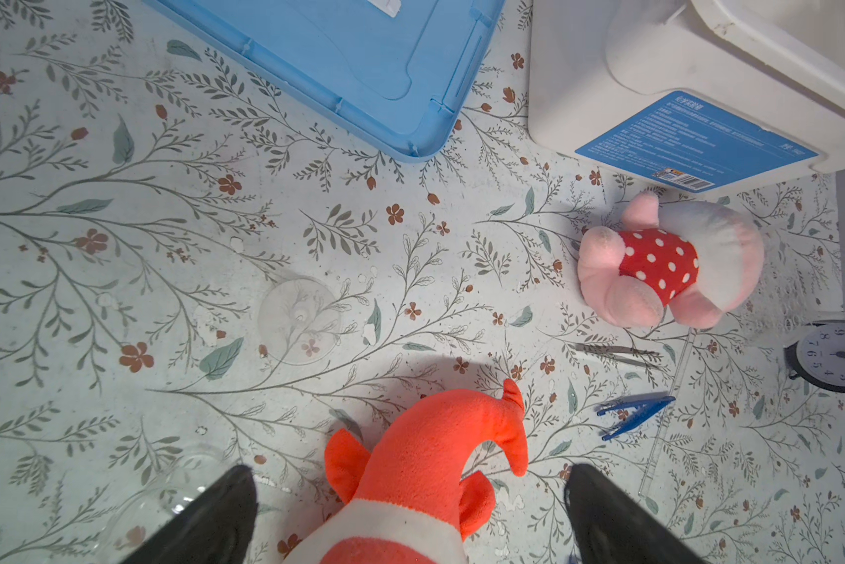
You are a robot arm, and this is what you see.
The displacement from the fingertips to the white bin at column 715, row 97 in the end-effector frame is twenty-two centimetres to the right, ten centimetres up and twenty-one centimetres forward.
